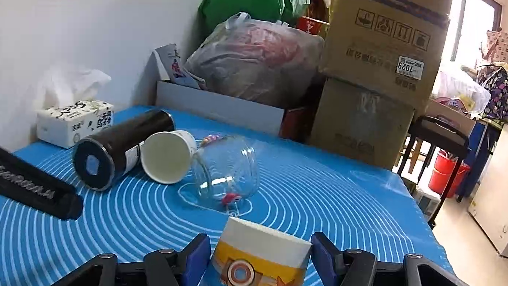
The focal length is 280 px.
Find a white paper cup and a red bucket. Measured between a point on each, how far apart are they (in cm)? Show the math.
White paper cup: pixel (166, 154), depth ~ 34.1 cm
Red bucket: pixel (444, 165), depth ~ 191.0 cm
Offset in the image plane ~ 161.1 cm
Depth offset = 191.0 - 34.1 = 156.9 cm
Distance = sqrt(offset in the image plane**2 + depth offset**2) = sqrt(161.1**2 + 156.9**2) = 224.9 cm
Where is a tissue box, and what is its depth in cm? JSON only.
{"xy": [62, 127], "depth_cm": 34.9}
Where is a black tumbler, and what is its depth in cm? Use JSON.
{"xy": [105, 155], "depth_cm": 27.6}
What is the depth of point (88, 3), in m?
0.371
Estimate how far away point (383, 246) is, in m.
0.326
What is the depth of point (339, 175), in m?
0.517
